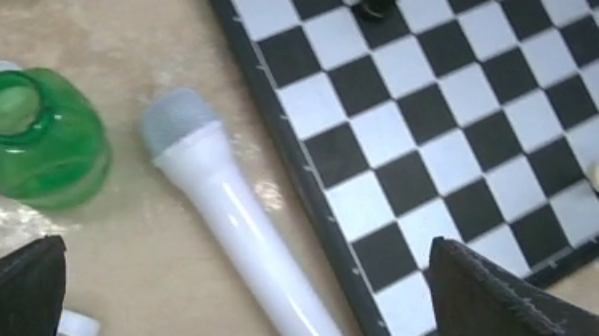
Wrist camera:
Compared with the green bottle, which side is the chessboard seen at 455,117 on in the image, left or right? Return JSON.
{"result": "right"}

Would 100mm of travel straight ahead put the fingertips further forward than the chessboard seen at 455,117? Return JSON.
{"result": false}

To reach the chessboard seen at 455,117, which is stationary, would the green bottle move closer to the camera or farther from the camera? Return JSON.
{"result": "farther"}

